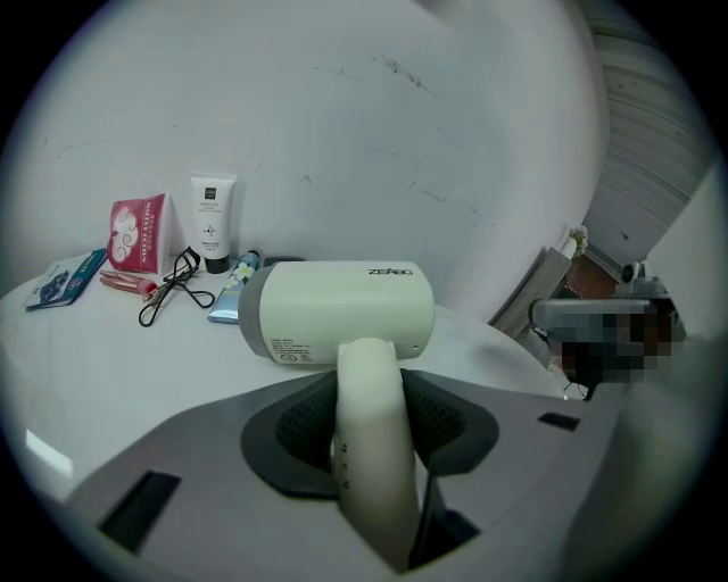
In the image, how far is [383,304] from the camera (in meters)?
0.10

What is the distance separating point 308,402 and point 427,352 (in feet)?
0.55

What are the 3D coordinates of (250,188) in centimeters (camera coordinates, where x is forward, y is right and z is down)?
(16.9, -13.8, -12.3)

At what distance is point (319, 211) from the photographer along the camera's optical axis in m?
0.22

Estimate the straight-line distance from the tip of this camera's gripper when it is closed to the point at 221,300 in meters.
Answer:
0.16

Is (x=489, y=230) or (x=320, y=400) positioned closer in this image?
(x=320, y=400)

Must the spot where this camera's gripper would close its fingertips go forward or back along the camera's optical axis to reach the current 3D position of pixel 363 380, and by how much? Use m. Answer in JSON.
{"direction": "back", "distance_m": 0.032}

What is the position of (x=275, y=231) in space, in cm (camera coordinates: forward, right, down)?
(21.2, -12.1, -7.9)

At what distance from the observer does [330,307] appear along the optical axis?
92mm

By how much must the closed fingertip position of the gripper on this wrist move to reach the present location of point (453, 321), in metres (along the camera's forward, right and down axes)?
(0.162, 0.144, 0.002)

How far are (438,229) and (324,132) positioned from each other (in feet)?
0.84

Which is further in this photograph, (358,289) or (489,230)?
(489,230)

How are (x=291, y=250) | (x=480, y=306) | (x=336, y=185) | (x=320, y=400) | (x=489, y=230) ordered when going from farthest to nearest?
(x=480, y=306)
(x=489, y=230)
(x=291, y=250)
(x=336, y=185)
(x=320, y=400)

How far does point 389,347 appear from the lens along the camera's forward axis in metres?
0.10

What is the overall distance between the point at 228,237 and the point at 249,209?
0.145 ft

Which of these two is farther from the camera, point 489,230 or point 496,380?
point 489,230

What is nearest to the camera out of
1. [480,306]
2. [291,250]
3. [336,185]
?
[336,185]

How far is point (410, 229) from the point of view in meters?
0.29

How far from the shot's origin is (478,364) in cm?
20.3

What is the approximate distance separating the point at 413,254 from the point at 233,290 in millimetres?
299

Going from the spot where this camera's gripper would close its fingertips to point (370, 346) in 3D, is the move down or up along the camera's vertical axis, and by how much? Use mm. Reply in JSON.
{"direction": "up", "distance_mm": 22}

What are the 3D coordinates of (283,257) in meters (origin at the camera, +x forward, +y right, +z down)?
(0.224, -0.112, -0.044)

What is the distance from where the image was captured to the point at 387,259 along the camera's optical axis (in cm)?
31.2

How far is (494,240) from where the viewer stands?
0.41 m

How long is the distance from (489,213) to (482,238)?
0.222ft

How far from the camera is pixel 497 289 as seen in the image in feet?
2.05

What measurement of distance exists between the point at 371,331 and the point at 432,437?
6.1 cm
